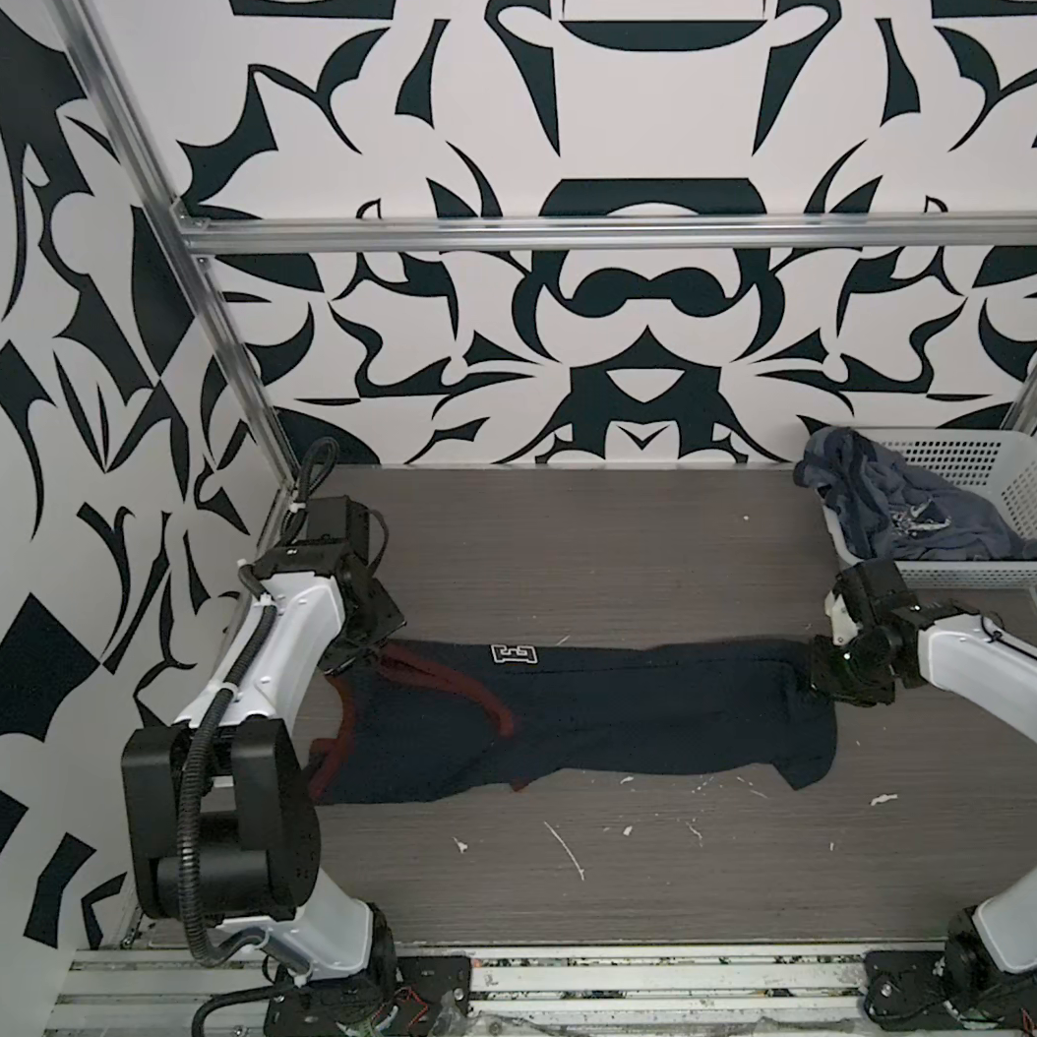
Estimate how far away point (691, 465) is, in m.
1.28
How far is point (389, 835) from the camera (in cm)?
86.5
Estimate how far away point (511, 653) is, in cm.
100.2
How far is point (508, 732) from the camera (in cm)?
91.8
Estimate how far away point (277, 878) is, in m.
0.46
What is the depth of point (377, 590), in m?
0.83
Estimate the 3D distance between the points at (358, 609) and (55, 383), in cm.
40.1
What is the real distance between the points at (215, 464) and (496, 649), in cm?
49.3
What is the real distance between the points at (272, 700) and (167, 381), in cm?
64.4
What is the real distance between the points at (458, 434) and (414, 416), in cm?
7.5
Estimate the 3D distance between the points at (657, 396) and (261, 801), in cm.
87.1
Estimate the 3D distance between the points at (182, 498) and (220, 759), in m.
0.64
